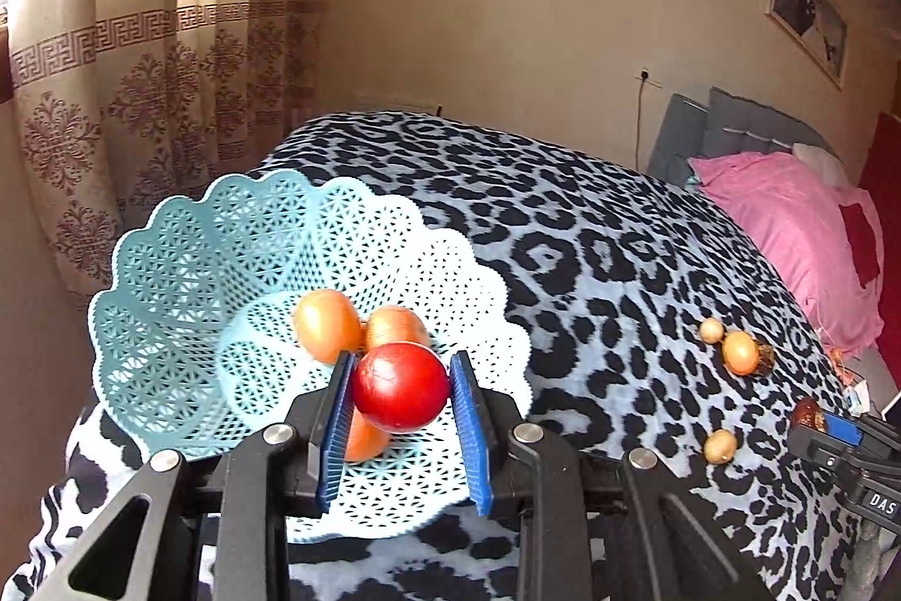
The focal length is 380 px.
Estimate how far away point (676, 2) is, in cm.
112.1
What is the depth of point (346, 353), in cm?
11.5
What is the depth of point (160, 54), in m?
0.435
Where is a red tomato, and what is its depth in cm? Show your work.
Location: (399, 382)
Endpoints: (367, 353), (433, 419)
Size in pixels = sqrt((433 - 367)^2 + (419 - 353)^2) = 93 px
Physical size ≈ 2.8 cm
Depth = focal length * physical size / size in pixels = 380 * 2.8 / 93 = 11.4 cm
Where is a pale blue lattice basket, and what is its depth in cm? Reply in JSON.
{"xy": [199, 363], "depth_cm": 17.9}
